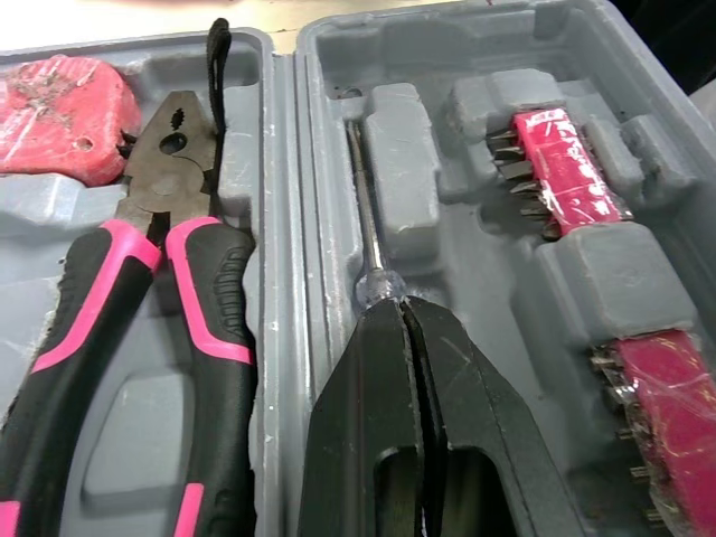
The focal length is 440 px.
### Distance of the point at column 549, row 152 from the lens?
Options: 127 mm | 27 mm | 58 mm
127 mm

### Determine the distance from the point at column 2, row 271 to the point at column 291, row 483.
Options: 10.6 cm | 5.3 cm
10.6 cm

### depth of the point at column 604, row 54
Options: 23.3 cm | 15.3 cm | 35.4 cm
15.3 cm

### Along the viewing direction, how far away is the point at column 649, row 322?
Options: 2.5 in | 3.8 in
3.8 in

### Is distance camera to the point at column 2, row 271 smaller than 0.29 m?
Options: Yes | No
Yes

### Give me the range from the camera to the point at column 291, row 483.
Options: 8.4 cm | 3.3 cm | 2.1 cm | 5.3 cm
8.4 cm

